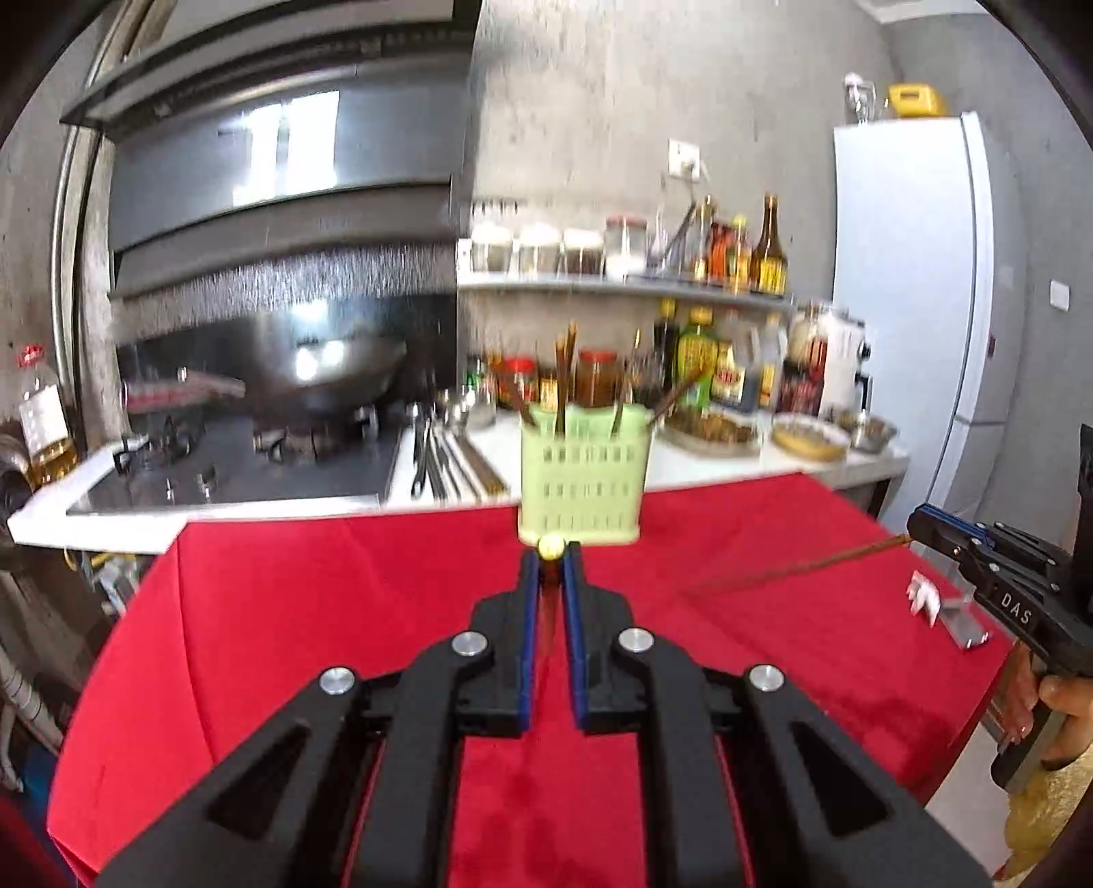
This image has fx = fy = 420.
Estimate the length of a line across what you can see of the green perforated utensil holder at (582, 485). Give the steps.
Real size: about 15.4 cm
Edges: (585, 410), (585, 543)
Size in pixels = 543 - 410 = 133 px
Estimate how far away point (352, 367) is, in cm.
75.3
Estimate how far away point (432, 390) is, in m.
0.890
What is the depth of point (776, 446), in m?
0.765
